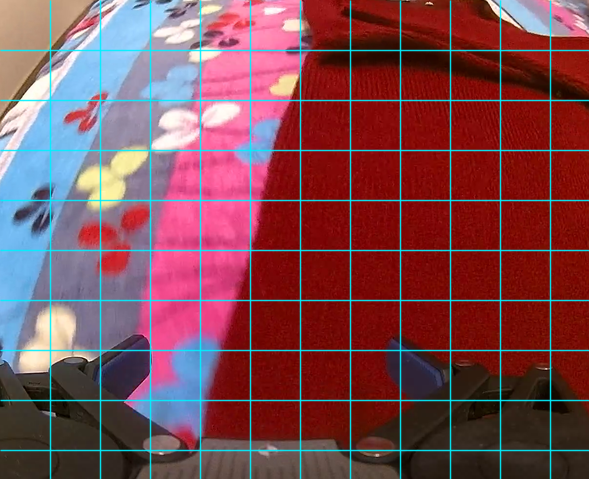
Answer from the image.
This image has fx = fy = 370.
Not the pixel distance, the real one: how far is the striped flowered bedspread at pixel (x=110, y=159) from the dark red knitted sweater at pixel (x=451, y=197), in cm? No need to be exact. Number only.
28
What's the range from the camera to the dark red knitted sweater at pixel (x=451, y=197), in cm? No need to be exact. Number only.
25
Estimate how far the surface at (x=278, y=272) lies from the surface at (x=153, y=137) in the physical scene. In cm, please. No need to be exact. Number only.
18
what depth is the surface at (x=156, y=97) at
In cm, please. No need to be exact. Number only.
33
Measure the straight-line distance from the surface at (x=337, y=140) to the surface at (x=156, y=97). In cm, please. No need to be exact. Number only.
19
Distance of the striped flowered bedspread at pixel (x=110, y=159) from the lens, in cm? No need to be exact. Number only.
29
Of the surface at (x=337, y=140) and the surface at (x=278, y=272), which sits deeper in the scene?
surface at (x=337, y=140)
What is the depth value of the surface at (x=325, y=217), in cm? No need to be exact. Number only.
24
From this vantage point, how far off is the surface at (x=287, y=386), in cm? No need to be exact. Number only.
18
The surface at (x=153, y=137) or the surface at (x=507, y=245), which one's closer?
surface at (x=507, y=245)
